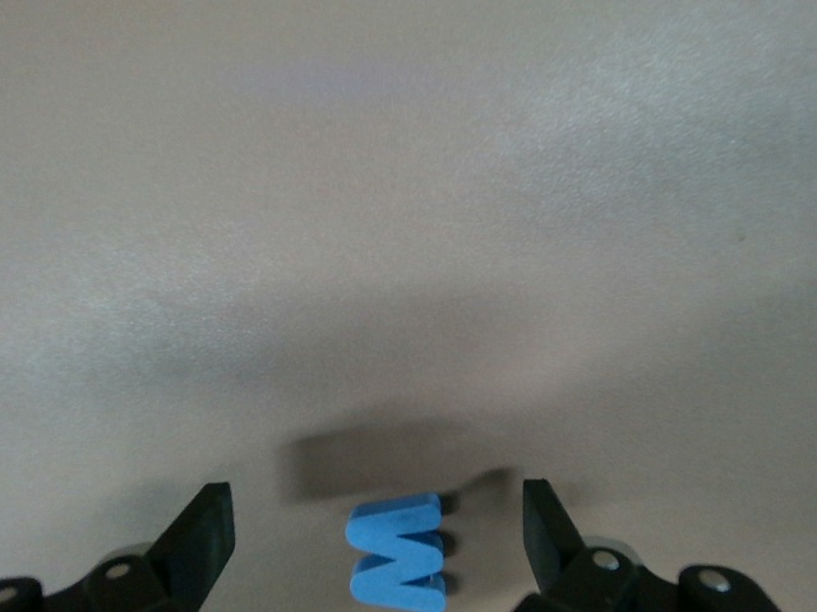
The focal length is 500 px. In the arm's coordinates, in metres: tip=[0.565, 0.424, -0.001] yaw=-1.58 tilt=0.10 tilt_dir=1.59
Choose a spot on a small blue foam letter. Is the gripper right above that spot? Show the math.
Small blue foam letter: pixel (398, 576)
Spot straight below the gripper: (379, 486)
Offset right in the picture ≈ 0.007 m
Offset up in the picture ≈ -0.028 m
Picture right, in the arm's axes = (cos(yaw), sin(yaw)) = (cos(-1.58), sin(-1.58)) = (-0.009, -1.000)
Picture up, in the arm's axes = (-sin(yaw), cos(yaw)) = (1.000, -0.009)
Move = offset right × picture right + offset up × picture up = 0.007 × (-0.009, -1.000) + (-0.028) × (1.000, -0.009) = (-0.028, -0.007) m
Goal = tip + move = (0.565, 0.424) + (-0.028, -0.007) = (0.537, 0.417) m
Length of the move = √((-0.028)² + (-0.007)²) = 0.029 m
Lined up (within 0.02 m)? 0.029 ≥ 0.02, so no
